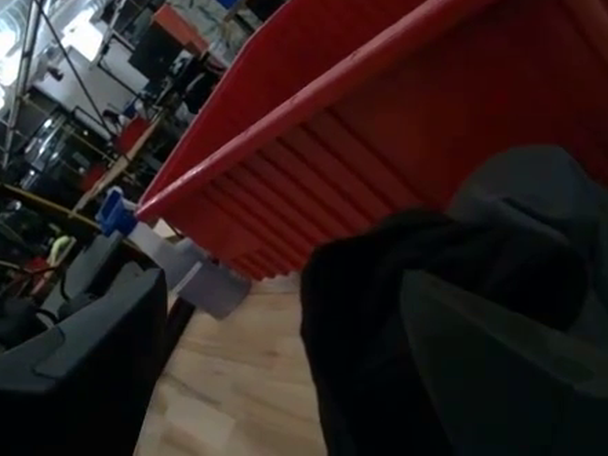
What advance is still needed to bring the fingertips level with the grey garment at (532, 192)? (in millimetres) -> Estimated 101 millimetres.
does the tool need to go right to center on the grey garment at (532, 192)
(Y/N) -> Y
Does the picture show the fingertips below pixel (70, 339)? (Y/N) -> N.
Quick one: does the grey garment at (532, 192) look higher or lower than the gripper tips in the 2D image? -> The grey garment at (532, 192) is higher in the 2D image.
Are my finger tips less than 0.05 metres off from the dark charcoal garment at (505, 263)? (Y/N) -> N
